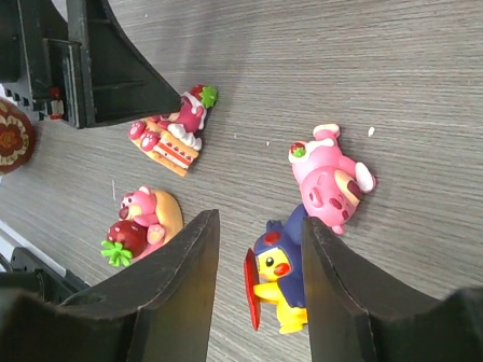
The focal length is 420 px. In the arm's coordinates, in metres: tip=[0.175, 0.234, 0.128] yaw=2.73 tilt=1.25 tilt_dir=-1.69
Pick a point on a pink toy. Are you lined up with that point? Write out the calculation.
Pink toy: at (334, 181)
Spot straight below the gripper: (395, 250)
Offset right in the image ≈ -0.018 m
Offset up in the image ≈ 0.037 m
Image right, in the arm's axes = (cos(yaw), sin(yaw)) = (cos(2.73), sin(2.73)) = (-0.916, 0.400)
Image up, in the arm's axes = (-sin(yaw), cos(yaw)) = (-0.400, -0.916)
Move = offset right * image right + offset up * image up = -0.018 * (-0.916, 0.400) + 0.037 * (-0.400, -0.916) = (0.002, -0.041) m
Goal = tip + move = (0.175, 0.234) + (0.002, -0.041) = (0.177, 0.193) m
Distance to move = sqrt(0.002^2 + (-0.041)^2) = 0.041 m
Lined up (within 0.02 m)? 0.041 >= 0.02, so no
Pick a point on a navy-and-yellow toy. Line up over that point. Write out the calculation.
Navy-and-yellow toy: at (275, 260)
Spot straight below the gripper: (395, 250)
Offset right in the image ≈ -0.057 m
Offset up in the image ≈ -0.004 m
Image right, in the arm's axes = (cos(yaw), sin(yaw)) = (cos(2.73), sin(2.73)) = (-0.916, 0.400)
Image up, in the arm's axes = (-sin(yaw), cos(yaw)) = (-0.400, -0.916)
Move = offset right * image right + offset up * image up = -0.057 * (-0.916, 0.400) + (-0.004) * (-0.400, -0.916) = (0.054, -0.019) m
Goal = tip + move = (0.175, 0.234) + (0.054, -0.019) = (0.229, 0.215) m
Distance to move = sqrt(0.054^2 + (-0.019)^2) = 0.057 m
Lined up before moving (within 0.02 m)? 0.057 >= 0.02, so no
